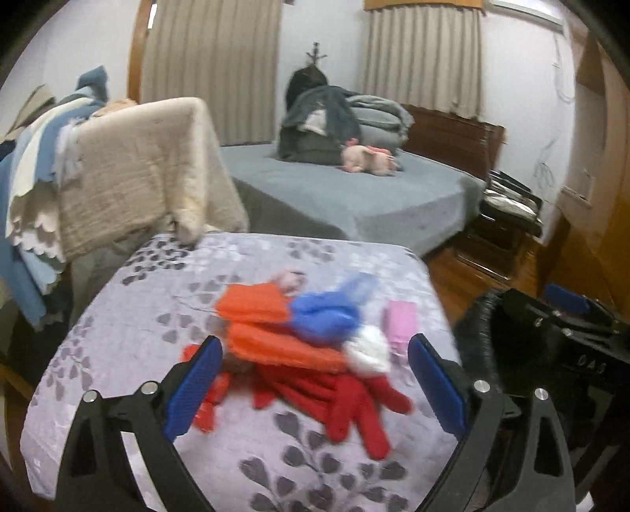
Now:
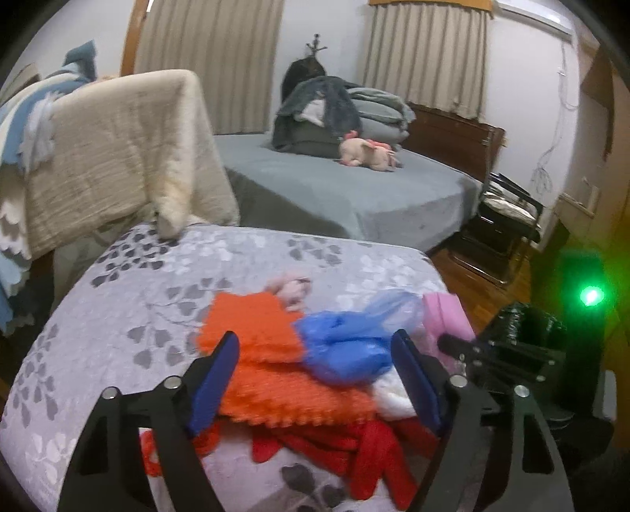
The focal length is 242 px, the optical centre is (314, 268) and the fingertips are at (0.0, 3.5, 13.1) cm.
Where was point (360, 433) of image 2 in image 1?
[336, 384]
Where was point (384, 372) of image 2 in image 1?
[351, 334]
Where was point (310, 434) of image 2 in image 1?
[298, 384]
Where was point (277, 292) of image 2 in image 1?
[278, 283]
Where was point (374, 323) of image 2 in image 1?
[342, 298]
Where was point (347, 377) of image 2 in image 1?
[322, 336]
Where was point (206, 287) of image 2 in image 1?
[222, 282]
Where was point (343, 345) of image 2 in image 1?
[320, 314]
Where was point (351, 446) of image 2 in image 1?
[329, 396]
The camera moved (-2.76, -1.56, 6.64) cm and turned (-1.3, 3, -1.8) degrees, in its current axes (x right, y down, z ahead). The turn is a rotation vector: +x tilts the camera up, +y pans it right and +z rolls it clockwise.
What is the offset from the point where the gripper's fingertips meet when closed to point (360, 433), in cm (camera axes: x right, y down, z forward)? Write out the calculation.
In image 1: (336, 384)
Lens distortion: too large to triangulate
Depth ≈ 14.2 cm
Right of the camera ≈ 3.3 cm
Down from the camera ≈ 11.8 cm
Offset = (right, down, depth) - fingertips = (3.3, 11.8, 14.2) - (0.0, 3.5, 13.1) = (3.3, 8.3, 1.1) cm
Would the fingertips close on that exact spot? no
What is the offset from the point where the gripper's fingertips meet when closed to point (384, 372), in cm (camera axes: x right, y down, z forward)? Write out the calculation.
In image 1: (351, 334)
Lens distortion: too large to triangulate
Depth ≈ 15.1 cm
Right of the camera ≈ 4.9 cm
Down from the camera ≈ 7.2 cm
Offset = (right, down, depth) - fingertips = (4.9, 7.2, 15.1) - (0.0, 3.5, 13.1) = (4.9, 3.7, 2.0) cm
Would the fingertips close on that exact spot? no
